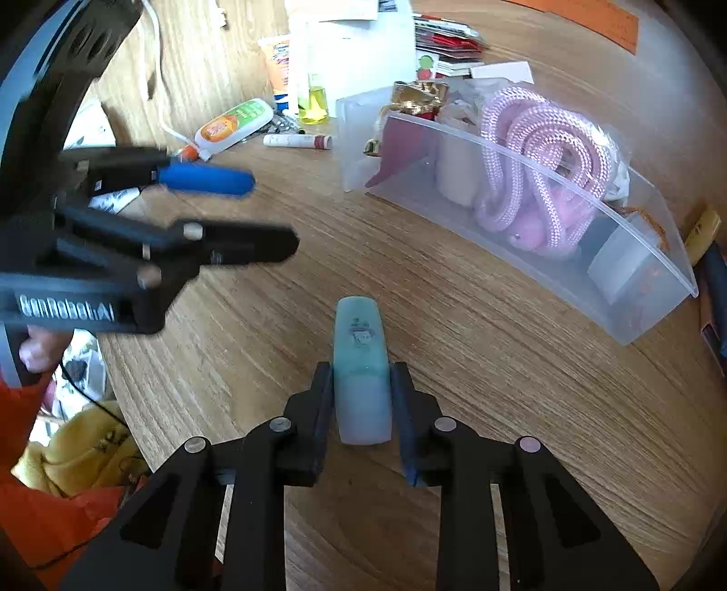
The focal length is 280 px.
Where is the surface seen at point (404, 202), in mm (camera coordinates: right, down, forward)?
(32, -71, 189)

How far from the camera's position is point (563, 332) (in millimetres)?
137

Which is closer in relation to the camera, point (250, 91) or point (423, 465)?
point (423, 465)

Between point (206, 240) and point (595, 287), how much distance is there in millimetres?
197

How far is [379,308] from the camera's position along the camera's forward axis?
0.15 meters

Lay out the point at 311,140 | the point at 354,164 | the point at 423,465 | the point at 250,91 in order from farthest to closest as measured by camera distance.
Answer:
the point at 250,91 > the point at 311,140 > the point at 354,164 > the point at 423,465

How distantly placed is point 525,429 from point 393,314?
92 mm

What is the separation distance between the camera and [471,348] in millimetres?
134

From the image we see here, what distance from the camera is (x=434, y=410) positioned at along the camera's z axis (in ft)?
0.28

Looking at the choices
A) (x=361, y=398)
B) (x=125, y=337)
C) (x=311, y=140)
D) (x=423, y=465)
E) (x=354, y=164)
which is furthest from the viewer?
(x=311, y=140)

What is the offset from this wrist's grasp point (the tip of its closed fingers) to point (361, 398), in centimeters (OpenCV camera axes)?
(0.0, 0.1, -2.3)

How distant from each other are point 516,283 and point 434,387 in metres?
0.09

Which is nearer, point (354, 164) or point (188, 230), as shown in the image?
point (188, 230)

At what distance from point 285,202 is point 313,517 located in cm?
21.0

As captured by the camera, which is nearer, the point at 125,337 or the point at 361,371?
the point at 361,371

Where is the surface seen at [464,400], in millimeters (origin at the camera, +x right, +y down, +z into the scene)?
(49, 46, 119)

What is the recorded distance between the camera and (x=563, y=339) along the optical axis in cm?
13.4

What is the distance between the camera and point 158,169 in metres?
0.10

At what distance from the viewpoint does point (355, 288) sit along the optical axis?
6.21 inches

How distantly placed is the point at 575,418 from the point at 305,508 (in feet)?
0.46

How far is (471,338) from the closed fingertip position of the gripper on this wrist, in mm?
61

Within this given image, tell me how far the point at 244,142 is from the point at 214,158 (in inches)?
1.80

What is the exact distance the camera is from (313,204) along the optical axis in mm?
204

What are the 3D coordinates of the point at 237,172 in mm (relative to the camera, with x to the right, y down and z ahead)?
(-69, -73, 135)

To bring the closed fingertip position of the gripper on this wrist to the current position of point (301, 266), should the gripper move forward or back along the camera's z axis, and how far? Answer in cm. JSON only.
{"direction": "forward", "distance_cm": 3.9}

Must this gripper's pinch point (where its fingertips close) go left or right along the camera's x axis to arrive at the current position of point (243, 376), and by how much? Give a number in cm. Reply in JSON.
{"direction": "left", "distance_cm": 5.9}

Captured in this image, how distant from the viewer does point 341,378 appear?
0.362 feet
